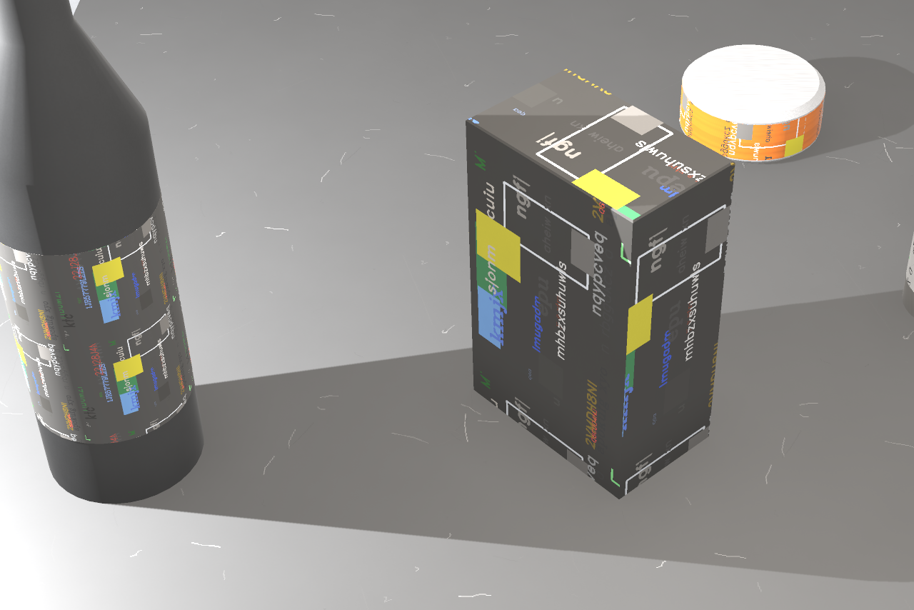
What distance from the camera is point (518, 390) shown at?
80.4 cm

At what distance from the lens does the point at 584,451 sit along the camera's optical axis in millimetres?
781

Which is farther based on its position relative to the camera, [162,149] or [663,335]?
[162,149]

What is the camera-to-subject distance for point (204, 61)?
108.9 centimetres

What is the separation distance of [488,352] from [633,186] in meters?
0.151

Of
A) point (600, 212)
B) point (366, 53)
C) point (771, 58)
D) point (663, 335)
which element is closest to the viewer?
point (600, 212)

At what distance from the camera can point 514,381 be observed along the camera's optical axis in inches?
31.59

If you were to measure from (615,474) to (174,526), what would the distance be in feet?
0.680

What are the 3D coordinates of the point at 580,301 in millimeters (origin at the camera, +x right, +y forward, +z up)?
(54, 727, 1)

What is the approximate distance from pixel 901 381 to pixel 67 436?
41.0 cm

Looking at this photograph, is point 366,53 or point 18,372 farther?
point 366,53

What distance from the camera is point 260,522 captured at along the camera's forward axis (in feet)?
2.537

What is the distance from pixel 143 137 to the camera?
0.689 meters

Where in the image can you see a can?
[752, 103]

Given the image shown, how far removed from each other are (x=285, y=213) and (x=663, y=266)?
1.039ft

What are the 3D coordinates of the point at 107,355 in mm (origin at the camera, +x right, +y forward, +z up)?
(-153, 727, -22)

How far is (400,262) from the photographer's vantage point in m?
0.920

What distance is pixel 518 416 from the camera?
2.671 feet
